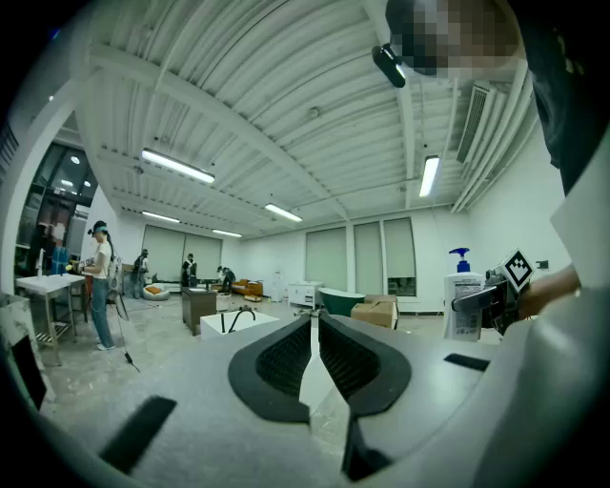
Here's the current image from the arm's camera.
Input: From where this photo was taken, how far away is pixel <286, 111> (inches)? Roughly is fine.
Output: 50in.
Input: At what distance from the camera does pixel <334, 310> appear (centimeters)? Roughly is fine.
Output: 343cm.
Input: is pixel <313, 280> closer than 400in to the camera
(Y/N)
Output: Y.
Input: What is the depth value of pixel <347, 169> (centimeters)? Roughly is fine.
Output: 230cm.
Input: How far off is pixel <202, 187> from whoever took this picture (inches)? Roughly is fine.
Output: 100in.
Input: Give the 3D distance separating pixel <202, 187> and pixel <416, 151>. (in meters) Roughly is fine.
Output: 3.97m.
